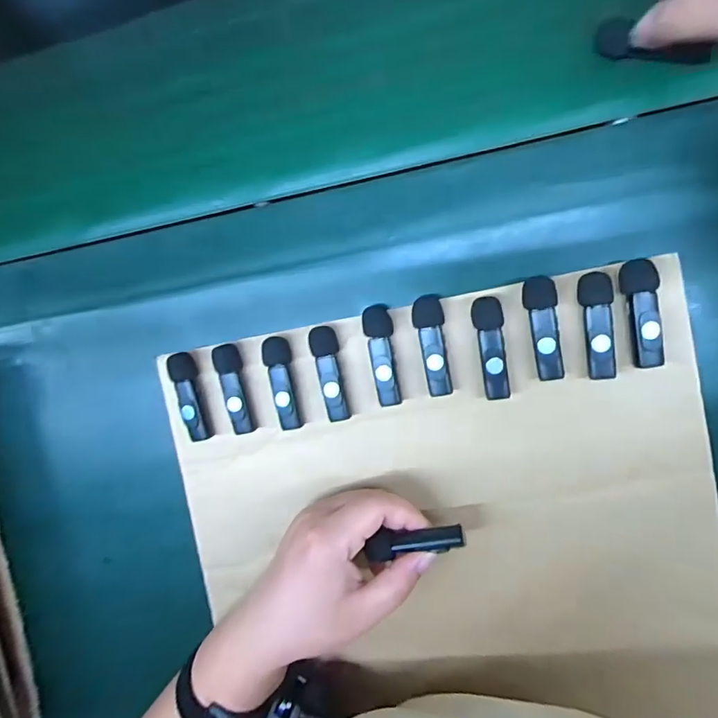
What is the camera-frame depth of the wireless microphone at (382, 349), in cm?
31.3
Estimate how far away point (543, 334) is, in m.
0.288
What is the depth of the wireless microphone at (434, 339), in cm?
30.7
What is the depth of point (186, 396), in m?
0.333
